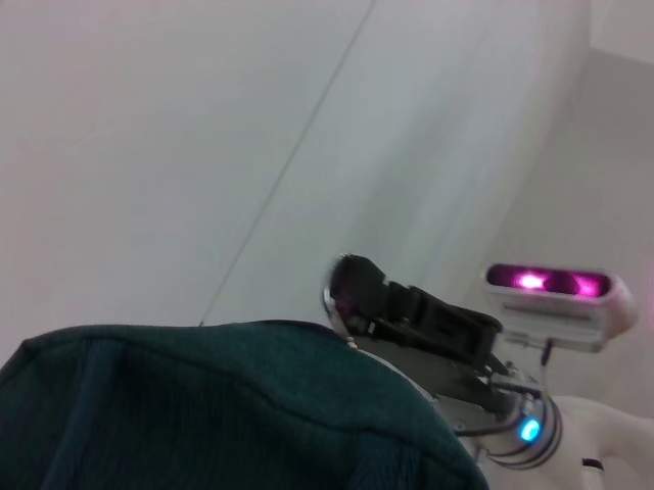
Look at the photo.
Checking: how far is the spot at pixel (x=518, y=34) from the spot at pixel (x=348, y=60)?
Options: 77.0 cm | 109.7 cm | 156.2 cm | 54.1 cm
54.1 cm
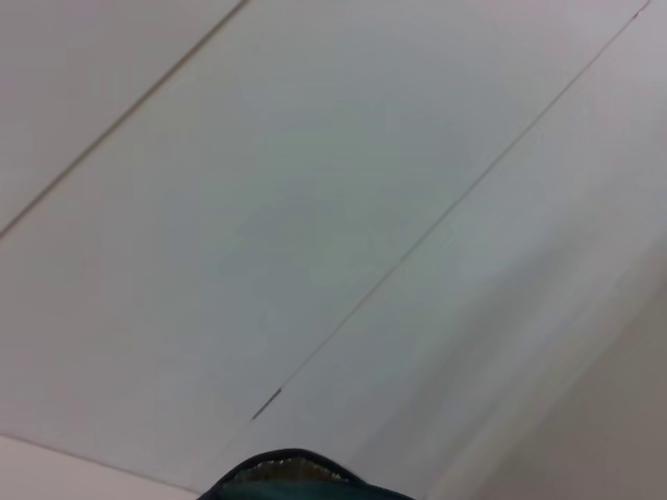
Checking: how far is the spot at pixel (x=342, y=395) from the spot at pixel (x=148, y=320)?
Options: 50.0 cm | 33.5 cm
33.5 cm
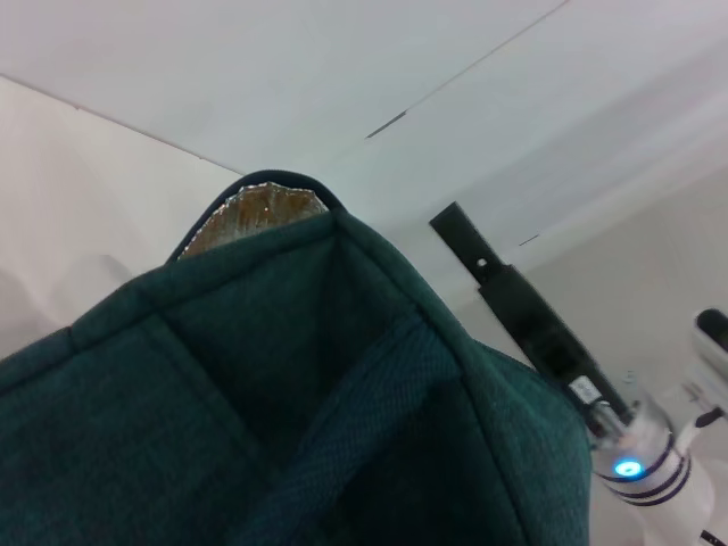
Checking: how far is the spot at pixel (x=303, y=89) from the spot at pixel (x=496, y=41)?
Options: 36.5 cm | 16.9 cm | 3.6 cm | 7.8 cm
16.9 cm
